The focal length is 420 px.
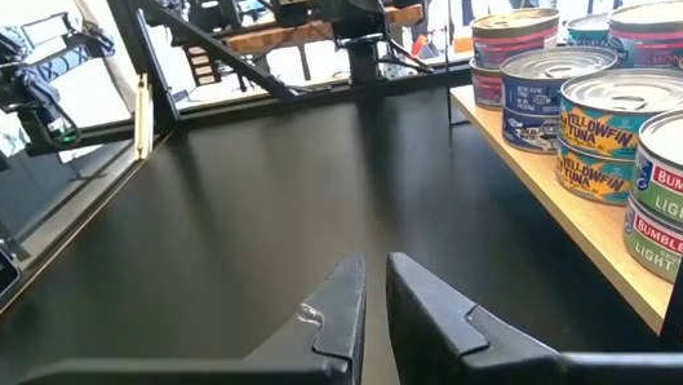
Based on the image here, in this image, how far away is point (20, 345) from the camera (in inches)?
12.94

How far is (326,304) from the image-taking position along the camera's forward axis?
7.5 centimetres

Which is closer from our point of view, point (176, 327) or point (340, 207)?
point (176, 327)

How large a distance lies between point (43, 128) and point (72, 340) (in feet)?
1.956

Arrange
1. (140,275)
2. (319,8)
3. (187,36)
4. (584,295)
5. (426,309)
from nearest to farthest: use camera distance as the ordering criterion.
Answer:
(426,309), (584,295), (140,275), (319,8), (187,36)

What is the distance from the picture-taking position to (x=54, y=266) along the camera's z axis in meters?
0.424

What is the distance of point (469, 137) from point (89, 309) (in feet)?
1.418

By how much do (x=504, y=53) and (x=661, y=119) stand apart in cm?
21.1

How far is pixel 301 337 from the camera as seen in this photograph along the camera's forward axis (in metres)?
0.063

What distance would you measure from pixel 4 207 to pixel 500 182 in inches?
108.99

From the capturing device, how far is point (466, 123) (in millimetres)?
550

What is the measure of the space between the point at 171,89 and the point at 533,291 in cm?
67.6

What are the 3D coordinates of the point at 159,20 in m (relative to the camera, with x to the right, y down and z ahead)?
(-0.293, -0.277, 0.680)

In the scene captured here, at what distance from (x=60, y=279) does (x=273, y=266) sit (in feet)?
0.718

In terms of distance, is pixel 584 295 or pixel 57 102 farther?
pixel 57 102

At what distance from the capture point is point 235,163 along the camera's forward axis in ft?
1.879

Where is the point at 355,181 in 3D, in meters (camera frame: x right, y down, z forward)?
(0.015, -0.012, 0.463)

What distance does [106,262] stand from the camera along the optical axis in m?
0.411

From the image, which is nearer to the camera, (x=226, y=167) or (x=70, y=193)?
(x=226, y=167)

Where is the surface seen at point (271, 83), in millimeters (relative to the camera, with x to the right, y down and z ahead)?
(-117, -184, 714)

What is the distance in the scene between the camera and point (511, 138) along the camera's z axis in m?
0.360

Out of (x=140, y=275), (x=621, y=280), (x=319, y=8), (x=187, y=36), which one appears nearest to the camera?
(x=621, y=280)

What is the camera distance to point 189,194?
1.683 feet
